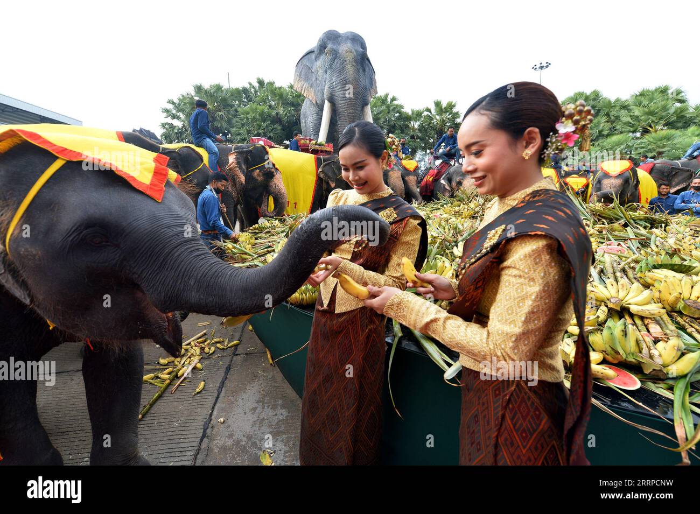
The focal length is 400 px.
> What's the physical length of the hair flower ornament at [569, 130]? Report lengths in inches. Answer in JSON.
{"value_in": 7.9}
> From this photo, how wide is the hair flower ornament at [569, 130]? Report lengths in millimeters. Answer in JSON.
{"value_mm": 107}
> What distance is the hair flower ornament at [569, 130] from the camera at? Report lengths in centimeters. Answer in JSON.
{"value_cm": 108.7}
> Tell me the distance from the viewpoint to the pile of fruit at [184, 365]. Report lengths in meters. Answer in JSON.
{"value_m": 2.915}
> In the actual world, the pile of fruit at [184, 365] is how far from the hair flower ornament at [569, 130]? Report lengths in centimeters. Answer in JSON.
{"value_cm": 280.6}
